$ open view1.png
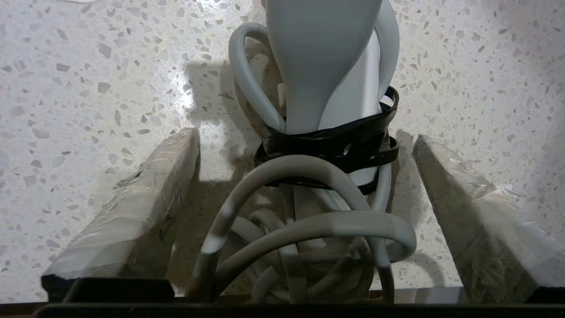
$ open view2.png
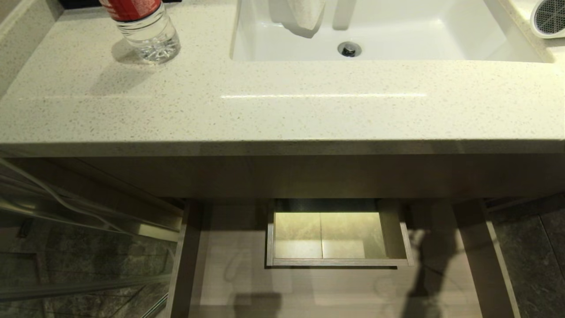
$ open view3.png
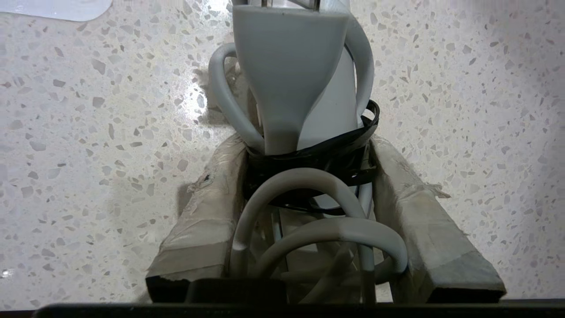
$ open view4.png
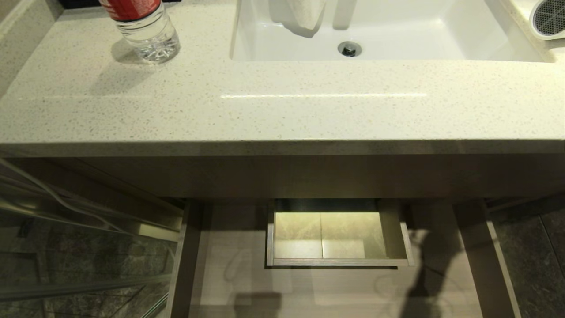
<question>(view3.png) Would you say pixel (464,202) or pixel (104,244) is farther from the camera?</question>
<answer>I think pixel (464,202).</answer>
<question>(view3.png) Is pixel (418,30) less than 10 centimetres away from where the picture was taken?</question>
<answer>nope</answer>
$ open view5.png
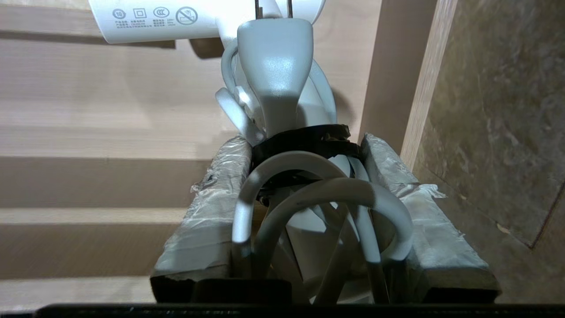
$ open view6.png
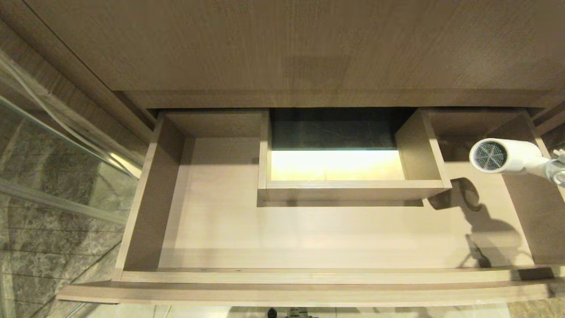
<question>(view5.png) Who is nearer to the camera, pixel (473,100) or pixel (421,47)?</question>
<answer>It looks like pixel (421,47) is nearer.</answer>
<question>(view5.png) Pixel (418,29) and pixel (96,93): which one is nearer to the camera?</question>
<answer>That's pixel (418,29).</answer>
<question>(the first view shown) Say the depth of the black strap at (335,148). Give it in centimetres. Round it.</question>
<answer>10 centimetres.</answer>
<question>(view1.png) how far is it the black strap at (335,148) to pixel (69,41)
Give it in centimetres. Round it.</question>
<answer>About 11 centimetres.</answer>
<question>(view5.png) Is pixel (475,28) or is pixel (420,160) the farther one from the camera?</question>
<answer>The farther one is pixel (420,160).</answer>
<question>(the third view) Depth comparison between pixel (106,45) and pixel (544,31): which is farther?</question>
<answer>Pixel (544,31) is further.</answer>
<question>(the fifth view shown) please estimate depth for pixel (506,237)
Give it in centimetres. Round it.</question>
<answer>Its depth is about 29 centimetres.</answer>
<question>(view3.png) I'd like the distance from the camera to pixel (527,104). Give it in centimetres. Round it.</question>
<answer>Approximately 15 centimetres.</answer>
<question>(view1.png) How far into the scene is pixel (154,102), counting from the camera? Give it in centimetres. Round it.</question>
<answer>The depth is 12 centimetres.</answer>
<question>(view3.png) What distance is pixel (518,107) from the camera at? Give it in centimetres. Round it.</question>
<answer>Roughly 15 centimetres.</answer>
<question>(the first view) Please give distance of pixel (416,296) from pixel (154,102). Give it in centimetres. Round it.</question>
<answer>That's roughly 17 centimetres.</answer>
